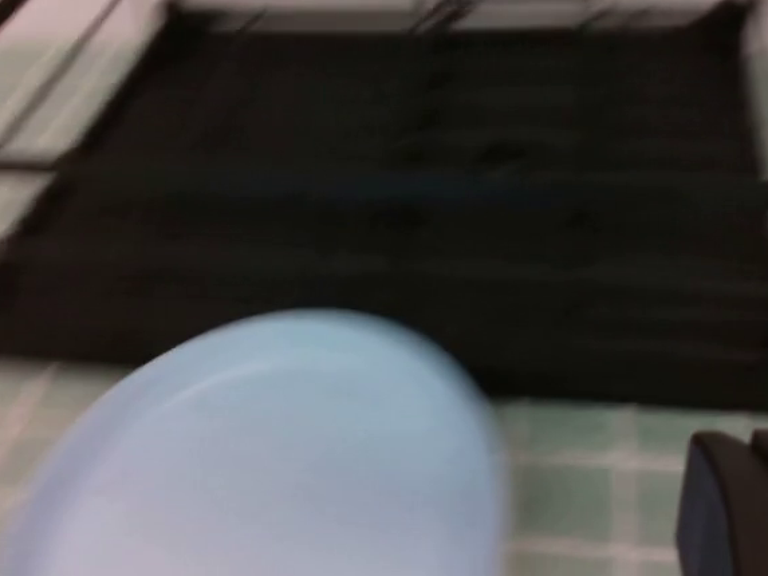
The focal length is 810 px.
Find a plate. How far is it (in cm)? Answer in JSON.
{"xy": [263, 457], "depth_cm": 35.0}
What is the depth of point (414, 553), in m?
0.316
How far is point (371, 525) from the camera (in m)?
0.327
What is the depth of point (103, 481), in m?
0.344
